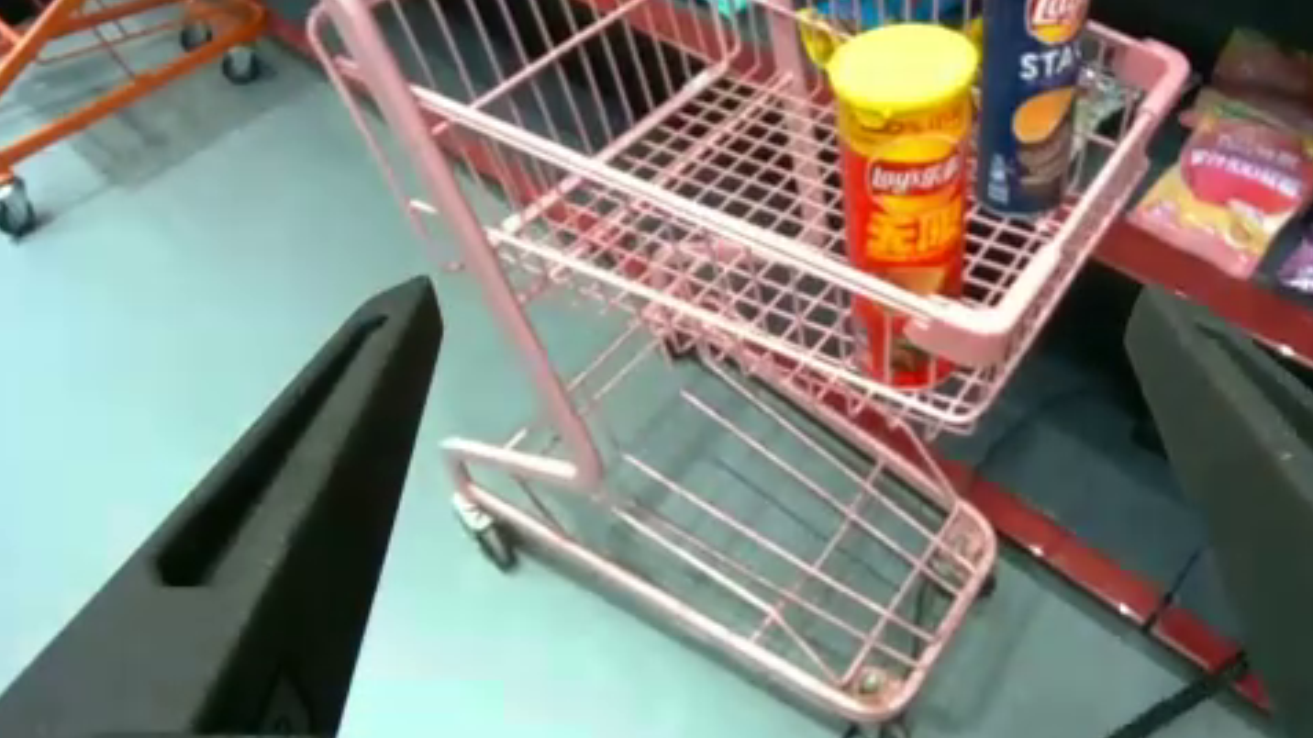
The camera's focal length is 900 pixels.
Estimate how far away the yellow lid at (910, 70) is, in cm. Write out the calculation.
Actual span ≈ 6.9 cm
Edges: (827, 70), (975, 70)
Span in pixels = 975 - 827 = 148 px
Distance from the camera = focal length × actual span / span in pixels = 900 × 6.9 / 148 = 42.0 cm
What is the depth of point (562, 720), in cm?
103.5
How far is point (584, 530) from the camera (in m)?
1.170
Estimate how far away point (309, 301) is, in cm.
150.5
